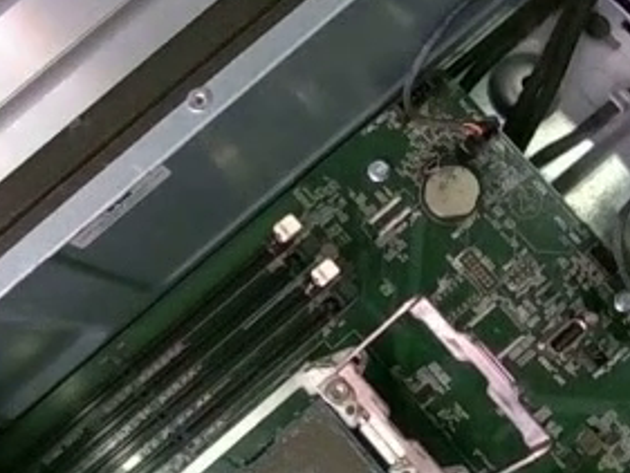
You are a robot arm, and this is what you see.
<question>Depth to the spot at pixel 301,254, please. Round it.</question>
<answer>31cm</answer>
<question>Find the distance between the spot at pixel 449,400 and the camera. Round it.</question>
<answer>32cm</answer>
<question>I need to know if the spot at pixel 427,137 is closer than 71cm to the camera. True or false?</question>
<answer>true</answer>
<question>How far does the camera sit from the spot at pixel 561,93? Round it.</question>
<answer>35cm</answer>
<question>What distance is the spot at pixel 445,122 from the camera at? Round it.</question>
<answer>33cm</answer>
